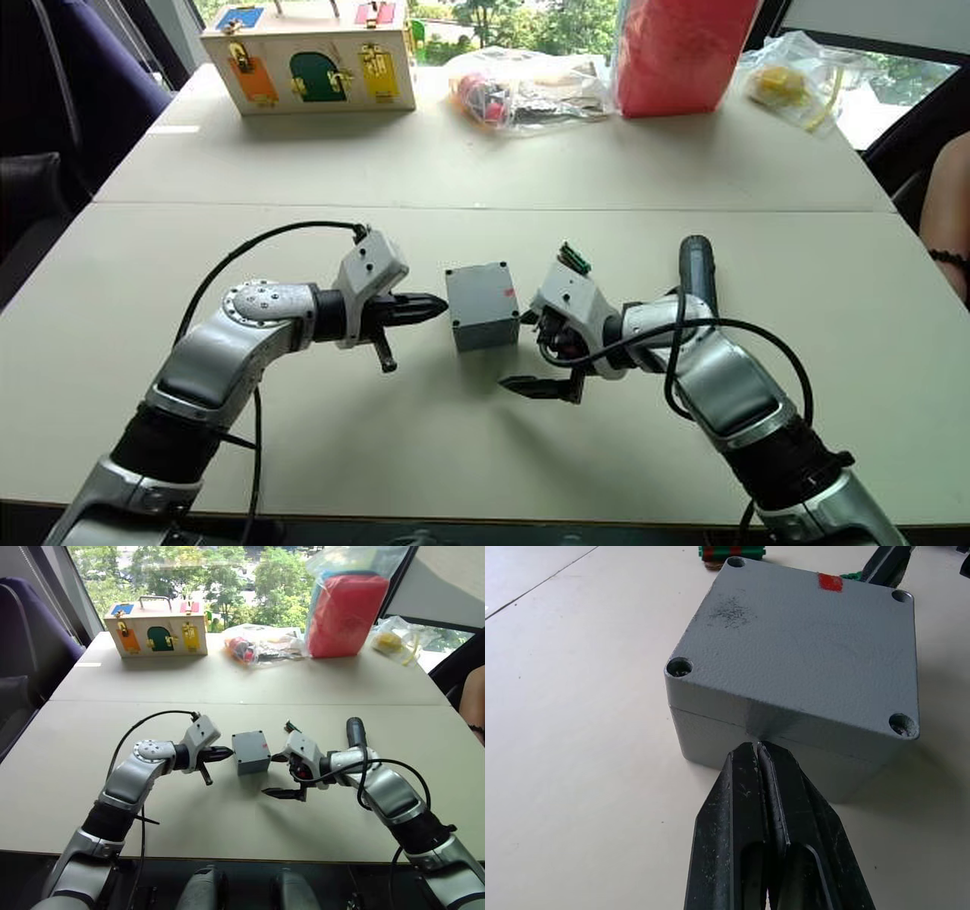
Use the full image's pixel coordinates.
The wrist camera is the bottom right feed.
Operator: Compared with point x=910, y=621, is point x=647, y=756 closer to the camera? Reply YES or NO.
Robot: NO
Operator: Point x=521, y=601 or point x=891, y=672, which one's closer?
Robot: point x=891, y=672
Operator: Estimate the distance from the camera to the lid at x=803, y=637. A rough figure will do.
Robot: 100 millimetres
